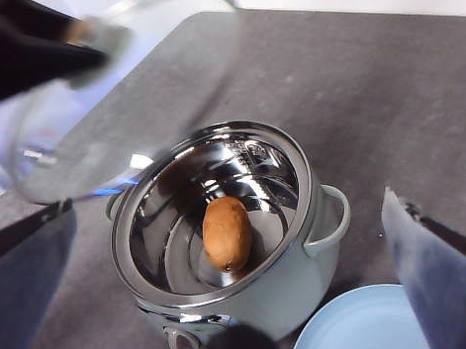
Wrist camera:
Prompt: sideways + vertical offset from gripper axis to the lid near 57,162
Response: left by 5.8 in / down by 3.8 in

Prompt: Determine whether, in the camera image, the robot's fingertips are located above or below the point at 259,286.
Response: above

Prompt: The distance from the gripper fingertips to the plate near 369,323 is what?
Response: 15.9 in

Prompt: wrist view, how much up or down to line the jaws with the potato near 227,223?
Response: down by 8.2 in

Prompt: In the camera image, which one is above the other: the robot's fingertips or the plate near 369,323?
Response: the robot's fingertips

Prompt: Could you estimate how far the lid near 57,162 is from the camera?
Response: 14.9 in

